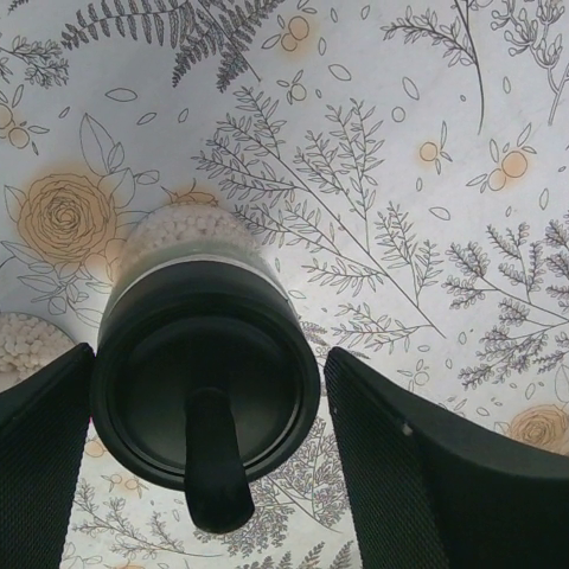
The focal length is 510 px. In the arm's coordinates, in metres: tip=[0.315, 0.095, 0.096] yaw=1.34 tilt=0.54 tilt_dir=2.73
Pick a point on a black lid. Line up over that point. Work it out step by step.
Black lid: pixel (200, 331)
Where the gripper would land: (212, 354)
Error right in the picture ≈ -0.005 m
Error up in the picture ≈ 0.016 m
Picture right, in the arm's axes = (cos(yaw), sin(yaw)) = (cos(1.34), sin(1.34)) = (0.229, 0.973)
Picture up, in the arm's axes = (-sin(yaw), cos(yaw)) = (-0.973, 0.229)
Move = error right · picture right + error up · picture up = -0.005 · (0.229, 0.973) + 0.016 · (-0.973, 0.229) = (-0.017, -0.001) m
Goal = tip + move = (0.315, 0.095) + (-0.017, -0.001) = (0.298, 0.094) m
Length of the move = √((-0.017)² + (-0.001)²) = 0.017 m
Lined up already (within 0.02 m)? 0.017 < 0.02, so yes
